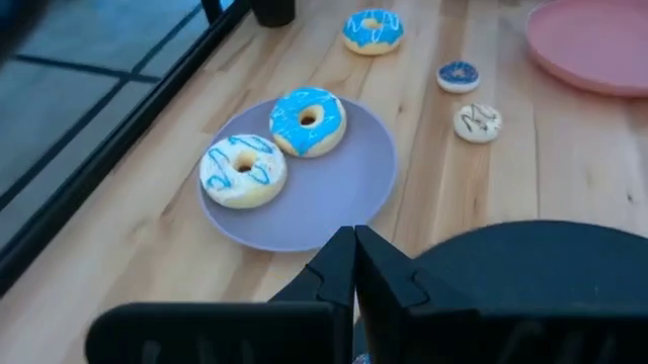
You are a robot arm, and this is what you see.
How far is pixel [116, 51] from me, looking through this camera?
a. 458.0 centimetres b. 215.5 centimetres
b
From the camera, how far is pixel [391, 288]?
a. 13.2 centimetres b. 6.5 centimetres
b
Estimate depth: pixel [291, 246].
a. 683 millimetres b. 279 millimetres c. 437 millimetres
b
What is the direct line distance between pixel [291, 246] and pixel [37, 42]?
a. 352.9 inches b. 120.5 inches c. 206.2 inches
b
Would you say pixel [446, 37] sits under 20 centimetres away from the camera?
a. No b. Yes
a
